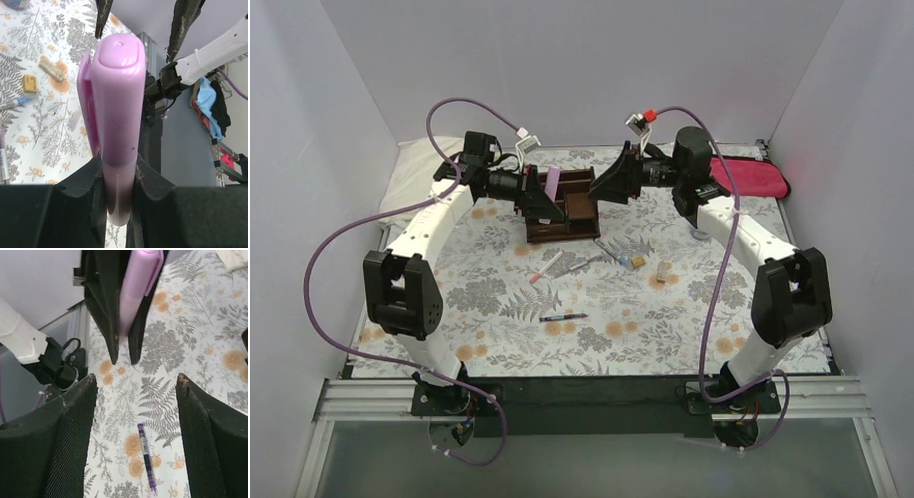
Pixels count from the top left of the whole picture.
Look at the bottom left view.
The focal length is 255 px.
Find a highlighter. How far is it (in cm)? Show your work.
Position in the image: (137, 278)
Opposite edges: (123, 281), (150, 288)
Span in the image = √((150 - 123)² + (288 - 281)²) = 28 px
Physical span ≈ 2.0 cm
Distance = focal length × physical span / span in the image = 255 × 2.0 / 28 = 18.2 cm
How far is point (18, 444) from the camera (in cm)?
5.3
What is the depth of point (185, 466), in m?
0.396
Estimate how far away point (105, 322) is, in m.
0.226
